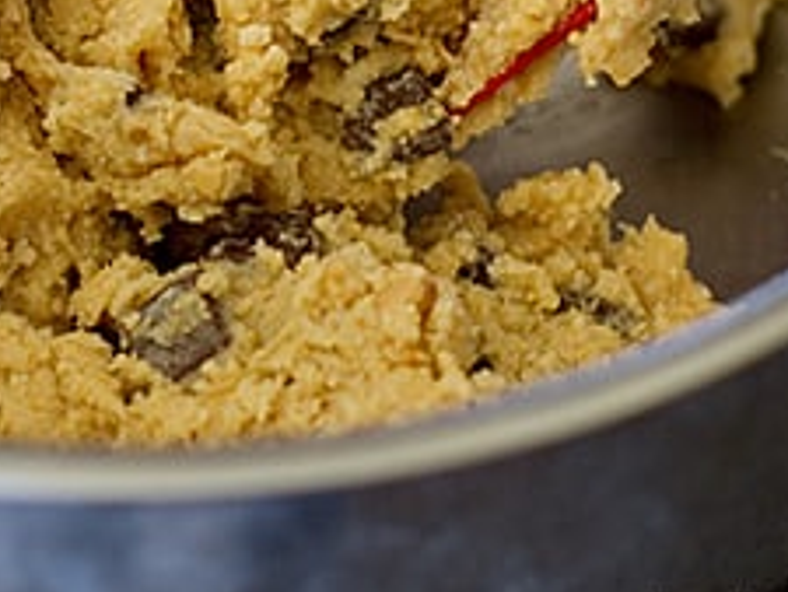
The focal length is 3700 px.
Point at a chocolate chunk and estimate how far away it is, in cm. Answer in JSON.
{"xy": [232, 236], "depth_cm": 43.8}
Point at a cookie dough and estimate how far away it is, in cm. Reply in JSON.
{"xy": [33, 64], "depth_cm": 44.8}
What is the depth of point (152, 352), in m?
0.421
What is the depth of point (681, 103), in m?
0.492
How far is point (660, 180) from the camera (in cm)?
48.4
